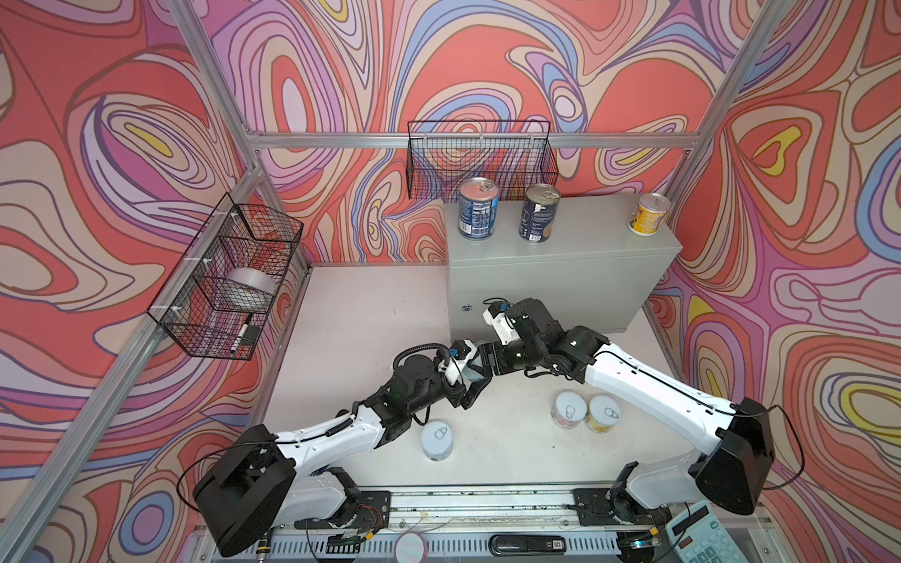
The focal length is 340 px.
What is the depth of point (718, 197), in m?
0.88
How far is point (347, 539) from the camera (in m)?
0.71
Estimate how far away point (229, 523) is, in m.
0.40
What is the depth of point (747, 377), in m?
0.79
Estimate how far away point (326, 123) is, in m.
0.91
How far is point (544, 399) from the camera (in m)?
0.91
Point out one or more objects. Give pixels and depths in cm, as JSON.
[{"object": "green circuit board", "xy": [342, 543], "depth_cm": 71.4}]
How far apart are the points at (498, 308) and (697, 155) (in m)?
0.76
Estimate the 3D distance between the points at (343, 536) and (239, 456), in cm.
40.2
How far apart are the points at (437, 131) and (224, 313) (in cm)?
69.7
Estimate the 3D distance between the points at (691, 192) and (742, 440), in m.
0.83
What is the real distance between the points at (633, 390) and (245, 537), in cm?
54.1
